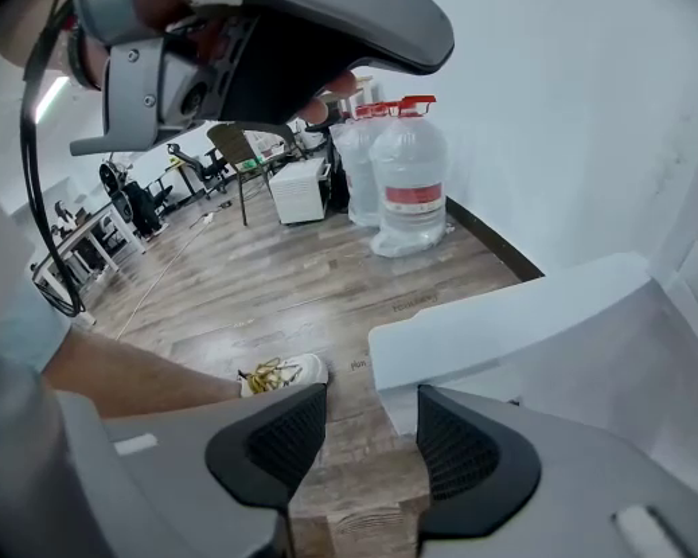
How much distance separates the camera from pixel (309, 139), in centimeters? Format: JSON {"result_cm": 305}
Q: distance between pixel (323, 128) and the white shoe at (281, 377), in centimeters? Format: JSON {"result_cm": 328}
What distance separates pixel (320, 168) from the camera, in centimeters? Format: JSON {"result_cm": 105}
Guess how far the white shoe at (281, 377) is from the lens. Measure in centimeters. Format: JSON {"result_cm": 42}
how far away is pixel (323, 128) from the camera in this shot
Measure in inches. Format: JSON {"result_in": 103}
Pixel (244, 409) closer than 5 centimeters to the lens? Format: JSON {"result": false}
